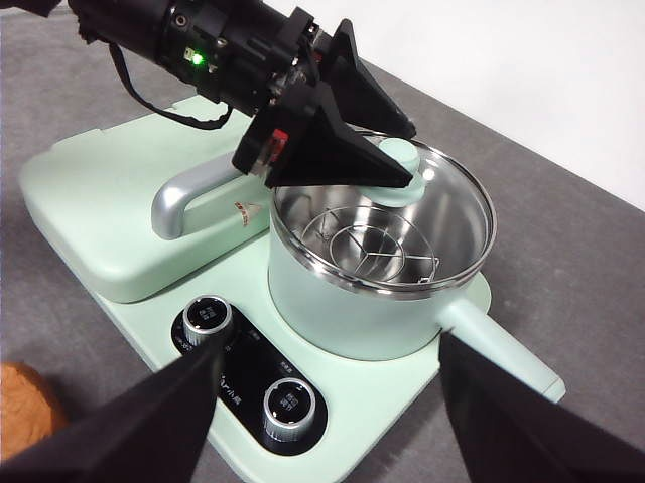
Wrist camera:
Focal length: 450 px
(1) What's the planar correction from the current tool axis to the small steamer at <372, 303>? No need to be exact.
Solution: In the gripper frame, pointing the fingers straight at the small steamer at <372, 303> calls for a shift of 1 in right and 3 in down.
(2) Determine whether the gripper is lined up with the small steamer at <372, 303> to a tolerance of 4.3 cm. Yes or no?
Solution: No
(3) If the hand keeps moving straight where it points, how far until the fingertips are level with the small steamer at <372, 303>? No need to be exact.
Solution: The approach-axis offset between the TCP and the small steamer at <372, 303> is 6 in.
